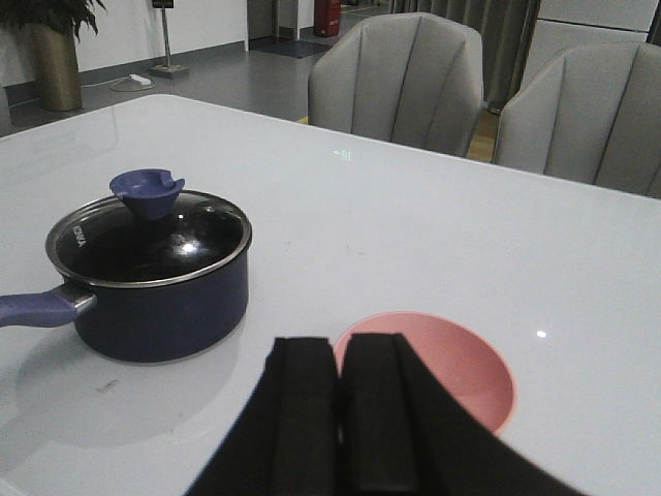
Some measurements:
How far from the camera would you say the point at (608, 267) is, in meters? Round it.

0.62 m.

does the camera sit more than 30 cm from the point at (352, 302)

Yes.

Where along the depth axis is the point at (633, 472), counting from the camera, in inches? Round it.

15 in.

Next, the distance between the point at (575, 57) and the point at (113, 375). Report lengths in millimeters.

1176 mm.

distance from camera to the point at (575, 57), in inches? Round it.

46 in.

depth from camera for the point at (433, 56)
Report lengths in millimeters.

1335 mm.

